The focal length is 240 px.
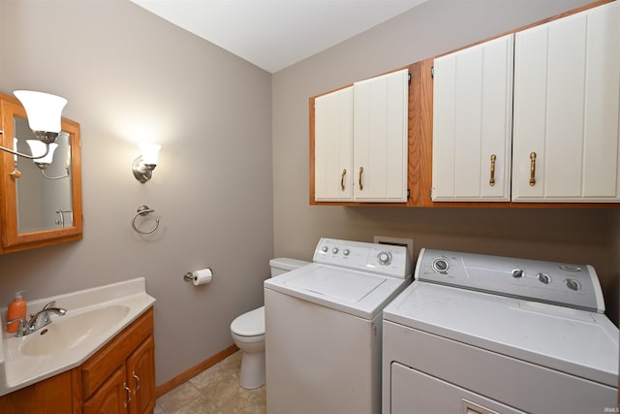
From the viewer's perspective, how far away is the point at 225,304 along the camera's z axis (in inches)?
86.5

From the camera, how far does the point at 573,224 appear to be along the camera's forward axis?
126 cm

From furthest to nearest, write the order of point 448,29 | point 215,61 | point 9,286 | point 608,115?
point 215,61, point 448,29, point 9,286, point 608,115

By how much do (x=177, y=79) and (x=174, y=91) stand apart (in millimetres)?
99

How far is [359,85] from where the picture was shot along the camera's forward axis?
154cm

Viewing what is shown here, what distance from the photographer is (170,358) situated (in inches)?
72.4

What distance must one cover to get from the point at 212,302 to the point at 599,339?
2289 mm

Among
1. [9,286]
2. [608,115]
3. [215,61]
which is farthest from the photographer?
[215,61]

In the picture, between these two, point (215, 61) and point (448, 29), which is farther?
point (215, 61)

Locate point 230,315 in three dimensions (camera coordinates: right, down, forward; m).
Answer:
(-0.75, 1.01, 2.24)

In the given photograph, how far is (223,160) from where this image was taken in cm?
215

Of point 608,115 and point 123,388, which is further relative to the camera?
point 123,388

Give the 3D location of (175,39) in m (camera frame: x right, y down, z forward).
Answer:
(-1.02, -1.28, 1.83)

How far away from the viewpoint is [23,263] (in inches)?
48.7

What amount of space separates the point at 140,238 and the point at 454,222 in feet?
7.06

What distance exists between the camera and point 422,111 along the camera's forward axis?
4.36 feet

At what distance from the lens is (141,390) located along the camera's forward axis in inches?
55.6

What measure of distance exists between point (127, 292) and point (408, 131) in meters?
2.05

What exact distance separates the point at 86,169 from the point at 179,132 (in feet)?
2.11

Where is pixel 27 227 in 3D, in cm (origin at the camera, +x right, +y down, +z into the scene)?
(-133, 10, 113)

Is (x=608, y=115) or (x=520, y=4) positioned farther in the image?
(x=520, y=4)

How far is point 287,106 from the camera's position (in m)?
2.47

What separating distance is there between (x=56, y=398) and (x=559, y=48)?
7.94 feet
